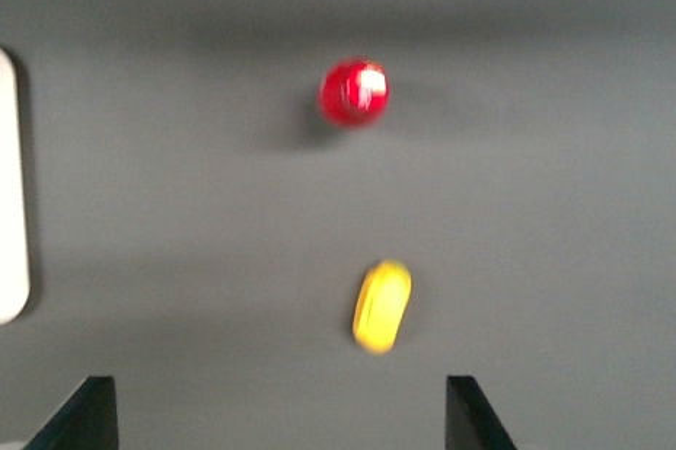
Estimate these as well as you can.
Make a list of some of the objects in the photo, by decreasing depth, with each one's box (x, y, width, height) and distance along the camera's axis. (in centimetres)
1. yellow capsule-shaped object: [353, 261, 59, 93]; 51.4 cm
2. red ball: [318, 58, 71, 70]; 40.0 cm

